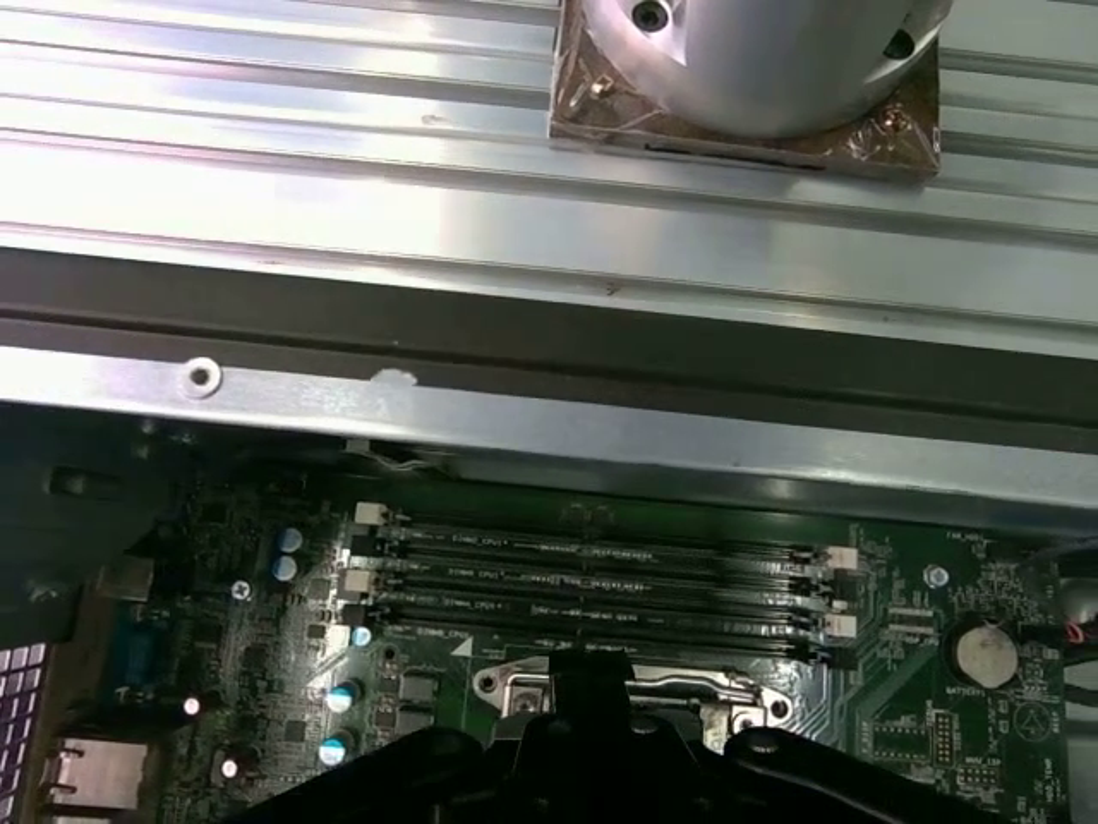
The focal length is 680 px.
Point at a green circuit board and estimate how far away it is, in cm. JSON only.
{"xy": [848, 617], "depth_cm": 20.8}
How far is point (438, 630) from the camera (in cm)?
22.1
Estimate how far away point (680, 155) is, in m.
0.283
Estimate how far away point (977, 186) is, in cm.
28.4
